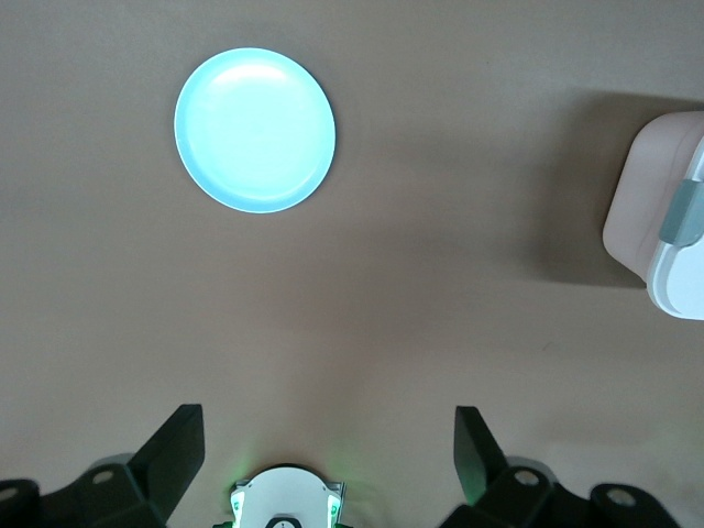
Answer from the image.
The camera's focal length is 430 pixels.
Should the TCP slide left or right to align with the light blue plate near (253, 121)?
left
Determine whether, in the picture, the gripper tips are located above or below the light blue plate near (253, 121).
below
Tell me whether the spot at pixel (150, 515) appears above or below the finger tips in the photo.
below
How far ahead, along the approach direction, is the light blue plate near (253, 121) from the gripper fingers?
about 35.7 centimeters
